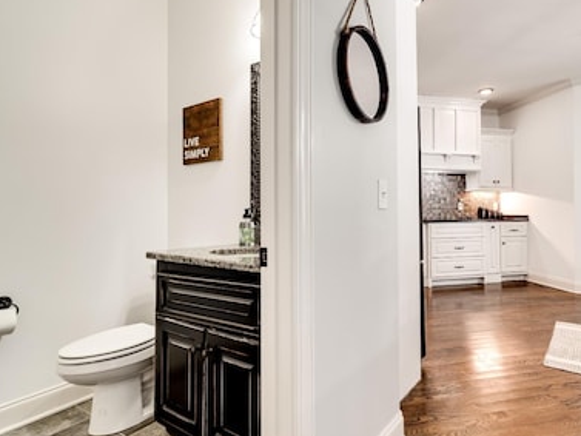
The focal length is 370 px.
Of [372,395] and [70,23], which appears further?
[70,23]

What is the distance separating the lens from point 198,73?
2.53 meters

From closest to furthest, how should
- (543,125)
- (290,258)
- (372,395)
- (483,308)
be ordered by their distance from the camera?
(290,258) < (372,395) < (483,308) < (543,125)

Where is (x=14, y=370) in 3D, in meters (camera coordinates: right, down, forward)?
(-1.39, 0.79, 2.16)

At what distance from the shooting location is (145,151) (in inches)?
104

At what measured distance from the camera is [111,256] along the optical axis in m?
2.52

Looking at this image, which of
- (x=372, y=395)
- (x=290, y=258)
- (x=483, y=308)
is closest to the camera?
(x=290, y=258)

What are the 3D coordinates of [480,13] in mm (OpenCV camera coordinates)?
(1551, -1662, 2734)

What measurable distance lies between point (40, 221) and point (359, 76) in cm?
193

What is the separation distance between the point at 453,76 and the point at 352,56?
11.2 feet

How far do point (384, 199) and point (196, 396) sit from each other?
1119 millimetres

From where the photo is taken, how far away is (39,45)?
7.30 feet

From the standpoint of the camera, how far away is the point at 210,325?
1513 millimetres

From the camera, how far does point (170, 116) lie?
2.72m

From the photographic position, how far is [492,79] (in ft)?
13.5

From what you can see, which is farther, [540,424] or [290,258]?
[540,424]

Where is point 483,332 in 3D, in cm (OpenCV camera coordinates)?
(167, 97, 295)

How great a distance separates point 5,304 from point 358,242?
187 centimetres

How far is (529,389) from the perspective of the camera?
2.00 metres

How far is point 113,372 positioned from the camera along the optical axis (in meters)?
1.88

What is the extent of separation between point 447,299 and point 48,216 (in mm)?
3785

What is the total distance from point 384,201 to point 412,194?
66cm
